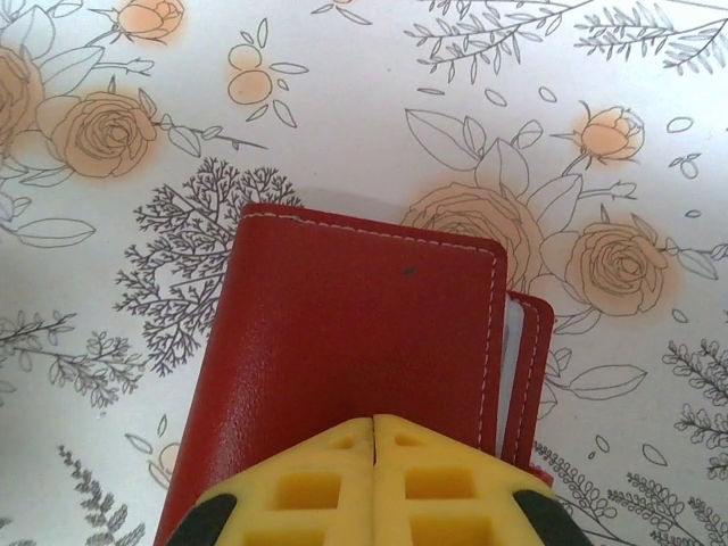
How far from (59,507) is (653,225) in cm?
16.9

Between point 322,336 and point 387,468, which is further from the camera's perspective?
point 322,336

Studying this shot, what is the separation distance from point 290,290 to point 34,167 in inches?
3.36

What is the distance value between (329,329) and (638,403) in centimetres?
8.3

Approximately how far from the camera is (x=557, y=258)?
0.395ft

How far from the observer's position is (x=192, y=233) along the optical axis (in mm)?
119

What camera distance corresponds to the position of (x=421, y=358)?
3.69 inches

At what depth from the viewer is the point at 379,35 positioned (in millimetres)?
133

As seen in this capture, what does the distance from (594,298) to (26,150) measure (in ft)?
0.530

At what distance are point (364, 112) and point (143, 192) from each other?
0.066 metres

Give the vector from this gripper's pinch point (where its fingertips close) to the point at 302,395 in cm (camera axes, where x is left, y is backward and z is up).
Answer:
(1.5, -0.4, 0.9)

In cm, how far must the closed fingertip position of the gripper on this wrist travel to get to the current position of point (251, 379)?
3.0

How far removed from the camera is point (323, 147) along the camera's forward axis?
12.5cm

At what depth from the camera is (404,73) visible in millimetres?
130

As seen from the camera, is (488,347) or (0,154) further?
(0,154)

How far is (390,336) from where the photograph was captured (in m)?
0.095

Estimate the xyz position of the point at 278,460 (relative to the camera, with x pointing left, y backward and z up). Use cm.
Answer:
(1.5, -7.4, -3.1)

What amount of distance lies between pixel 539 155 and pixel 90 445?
5.55 inches

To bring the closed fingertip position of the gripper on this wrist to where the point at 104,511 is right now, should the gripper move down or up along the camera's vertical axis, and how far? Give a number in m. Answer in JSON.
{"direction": "down", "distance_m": 0.022}

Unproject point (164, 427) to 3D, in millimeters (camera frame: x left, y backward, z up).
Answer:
(50, -109, -38)

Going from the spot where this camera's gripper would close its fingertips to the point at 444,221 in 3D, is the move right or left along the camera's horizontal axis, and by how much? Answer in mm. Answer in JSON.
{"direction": "right", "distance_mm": 20}

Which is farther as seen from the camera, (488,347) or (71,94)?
(71,94)

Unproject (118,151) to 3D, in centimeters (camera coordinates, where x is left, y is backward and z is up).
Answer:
(7.0, -12.3, 3.4)

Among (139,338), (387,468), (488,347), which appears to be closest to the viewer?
(387,468)

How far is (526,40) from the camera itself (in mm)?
134

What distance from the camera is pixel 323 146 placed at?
4.93 inches

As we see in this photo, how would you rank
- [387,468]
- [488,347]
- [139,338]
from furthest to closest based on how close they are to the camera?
[139,338], [488,347], [387,468]
